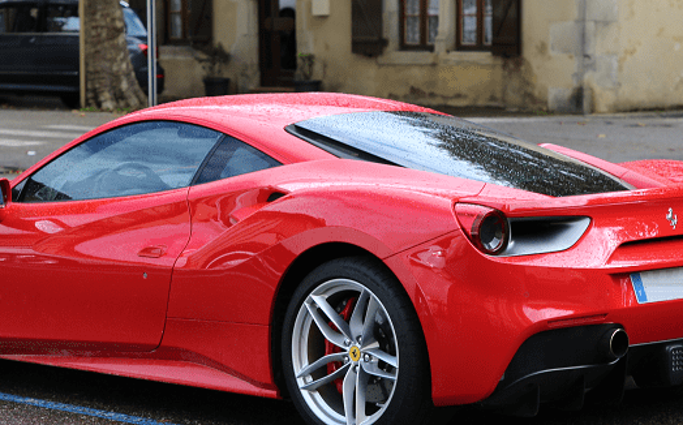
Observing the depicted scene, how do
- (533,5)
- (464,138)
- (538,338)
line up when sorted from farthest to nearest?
(533,5)
(464,138)
(538,338)

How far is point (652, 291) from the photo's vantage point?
15.9ft

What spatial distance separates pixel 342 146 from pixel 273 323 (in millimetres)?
683

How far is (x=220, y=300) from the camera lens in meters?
5.23

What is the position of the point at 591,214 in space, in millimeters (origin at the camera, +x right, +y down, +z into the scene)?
(795, 6, 4806)

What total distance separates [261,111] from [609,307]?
1611 millimetres

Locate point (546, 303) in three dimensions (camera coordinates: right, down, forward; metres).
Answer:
(0.63, 0.28, 4.65)

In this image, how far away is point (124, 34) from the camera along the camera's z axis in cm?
2272

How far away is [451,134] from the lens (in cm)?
561

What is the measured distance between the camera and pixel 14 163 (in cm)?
1544

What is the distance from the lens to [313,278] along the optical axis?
4994 millimetres

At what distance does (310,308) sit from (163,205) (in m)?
0.80

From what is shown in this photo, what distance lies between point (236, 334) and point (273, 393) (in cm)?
24

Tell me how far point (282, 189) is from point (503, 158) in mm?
814

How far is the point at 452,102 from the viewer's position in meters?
23.1

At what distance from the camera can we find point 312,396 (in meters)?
5.08

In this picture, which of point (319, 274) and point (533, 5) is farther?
point (533, 5)

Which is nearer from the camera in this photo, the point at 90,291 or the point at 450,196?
the point at 450,196

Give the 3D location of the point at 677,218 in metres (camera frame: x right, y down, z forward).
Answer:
(1.11, 0.02, 5.00)

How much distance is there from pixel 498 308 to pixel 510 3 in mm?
17934

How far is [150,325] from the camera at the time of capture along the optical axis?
5454mm

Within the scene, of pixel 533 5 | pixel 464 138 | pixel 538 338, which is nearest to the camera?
pixel 538 338
